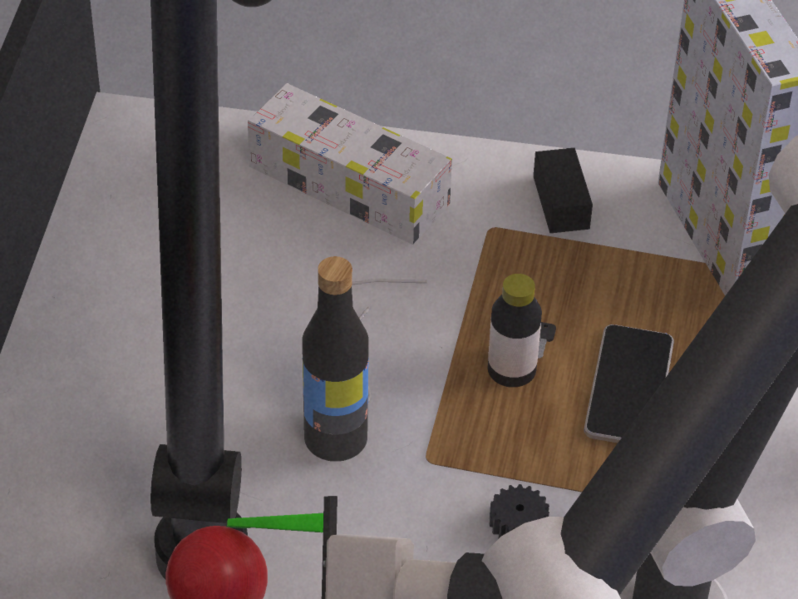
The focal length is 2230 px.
Along the viewing direction, how far away is the box at (350, 163)? No need to be exact. -> Roughly 2.3 meters
what is distance of the gear at (516, 508) to the camera
No need to be exact. -> Roughly 2.0 meters
Pixel (357, 158) is how far from the camera? No need to be exact. -> Roughly 2.3 meters
Distance of the key at (545, 337) from the lens? No need to be exact. -> Roughly 2.2 meters
How far is the gear at (516, 508) located from pixel (327, 195)? No need to be exact. -> Roughly 0.4 meters
camera-to-pixel (544, 503) minus camera-to-pixel (169, 570)? No need to be exact. -> Roughly 0.4 meters
Give me the depth of the block at (562, 190). No need to be exact. -> Roughly 2.3 meters
Guess how far pixel (327, 195) is from the lens. No need to be exact. -> Roughly 2.3 meters
